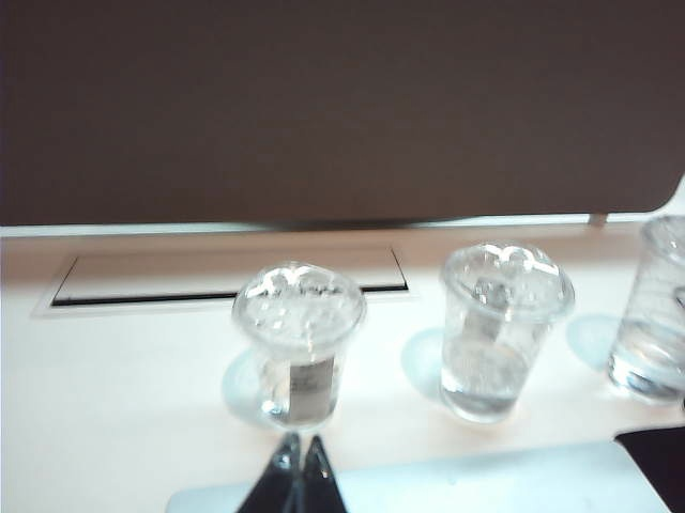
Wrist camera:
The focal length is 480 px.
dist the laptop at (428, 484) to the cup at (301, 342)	13.1cm
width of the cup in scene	7.6cm
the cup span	13.2cm
